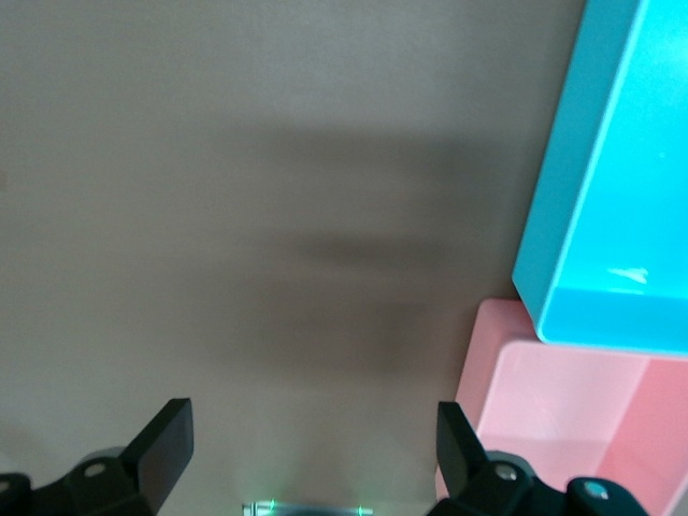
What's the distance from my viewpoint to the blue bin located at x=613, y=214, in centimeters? That's 42.5 centimeters.
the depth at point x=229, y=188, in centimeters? Looks like 42.3 centimeters.
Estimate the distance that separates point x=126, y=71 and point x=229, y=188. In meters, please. It's about 0.139 meters.
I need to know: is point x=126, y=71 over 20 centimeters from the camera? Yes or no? Yes
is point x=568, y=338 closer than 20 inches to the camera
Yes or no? Yes
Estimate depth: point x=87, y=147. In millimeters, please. 409 millimeters or so.
